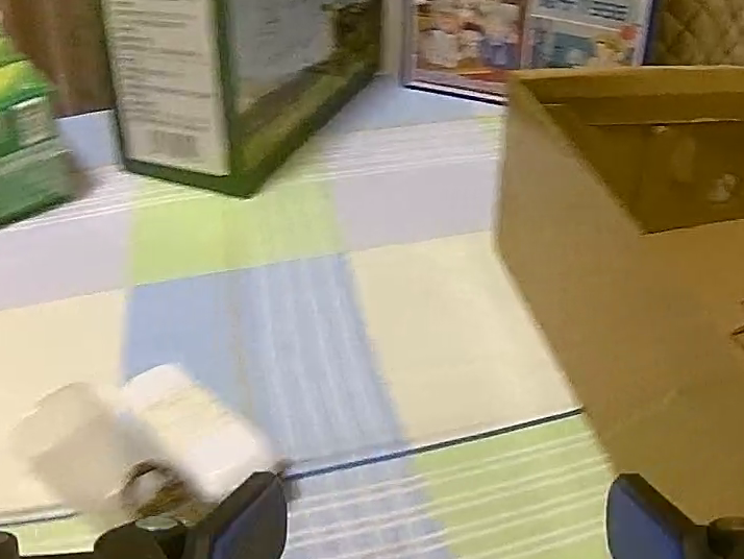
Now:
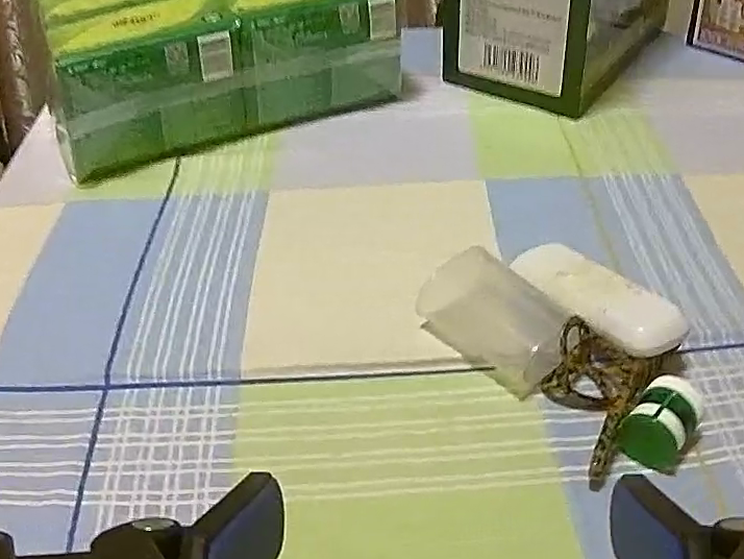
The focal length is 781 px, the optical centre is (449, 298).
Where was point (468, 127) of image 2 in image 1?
[127, 225]
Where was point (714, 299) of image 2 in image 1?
[345, 408]
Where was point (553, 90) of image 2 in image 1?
[219, 169]
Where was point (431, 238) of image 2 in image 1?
[60, 364]
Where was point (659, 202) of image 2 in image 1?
[311, 291]
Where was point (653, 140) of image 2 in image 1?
[327, 212]
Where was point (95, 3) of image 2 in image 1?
out of view
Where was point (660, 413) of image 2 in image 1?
out of view
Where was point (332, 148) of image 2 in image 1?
out of view
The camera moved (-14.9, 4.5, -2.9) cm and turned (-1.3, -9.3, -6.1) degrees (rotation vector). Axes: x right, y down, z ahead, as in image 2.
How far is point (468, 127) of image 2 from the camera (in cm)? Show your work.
Match in image 1: (127, 225)
Lens distortion: too large to triangulate
Depth ≈ 58.7 cm
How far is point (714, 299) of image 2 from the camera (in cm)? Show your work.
Match in image 1: (345, 408)
Lens distortion: too large to triangulate
Depth ≈ 44.3 cm
